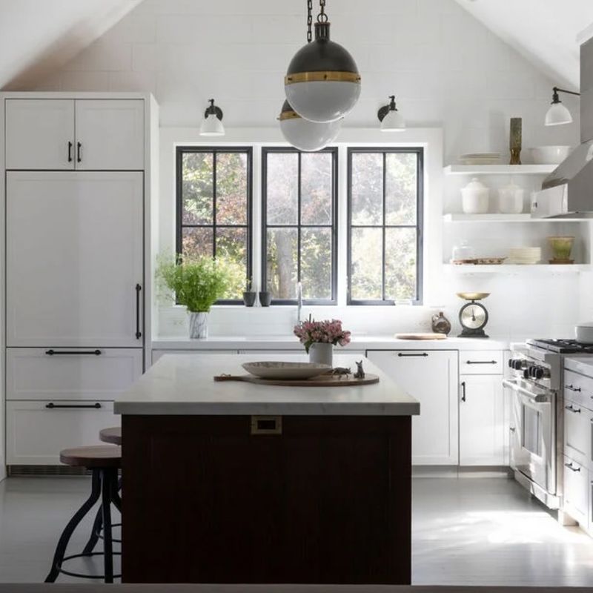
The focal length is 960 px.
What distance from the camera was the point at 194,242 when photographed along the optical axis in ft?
22.9

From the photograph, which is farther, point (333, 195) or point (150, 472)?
point (333, 195)

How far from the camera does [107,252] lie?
632 centimetres

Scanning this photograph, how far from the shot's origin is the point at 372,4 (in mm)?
6789

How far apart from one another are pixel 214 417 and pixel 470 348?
10.8ft

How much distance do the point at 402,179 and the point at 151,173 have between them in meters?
1.86

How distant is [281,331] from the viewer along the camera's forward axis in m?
6.86

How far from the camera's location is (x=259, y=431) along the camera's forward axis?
3379 millimetres

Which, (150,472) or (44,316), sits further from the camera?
(44,316)

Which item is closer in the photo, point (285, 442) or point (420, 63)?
point (285, 442)

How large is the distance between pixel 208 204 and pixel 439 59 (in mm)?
1960

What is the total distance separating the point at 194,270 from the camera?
649cm

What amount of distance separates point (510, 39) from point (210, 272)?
8.67 feet

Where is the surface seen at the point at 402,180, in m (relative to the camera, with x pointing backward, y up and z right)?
(-6.98, 0.85, 0.78)

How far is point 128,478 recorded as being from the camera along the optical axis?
11.1 ft

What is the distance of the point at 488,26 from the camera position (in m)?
6.77

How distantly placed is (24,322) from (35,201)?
0.80m

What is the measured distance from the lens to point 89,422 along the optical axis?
6324 mm

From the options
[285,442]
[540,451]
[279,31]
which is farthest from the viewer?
[279,31]

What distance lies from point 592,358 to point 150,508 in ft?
8.89

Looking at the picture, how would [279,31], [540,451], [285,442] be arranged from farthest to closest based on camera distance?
[279,31], [540,451], [285,442]

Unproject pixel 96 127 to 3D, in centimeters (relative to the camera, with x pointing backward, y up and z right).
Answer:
(-630, 112, -132)

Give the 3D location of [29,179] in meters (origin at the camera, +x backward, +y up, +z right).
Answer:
(-6.30, 0.77, -1.76)
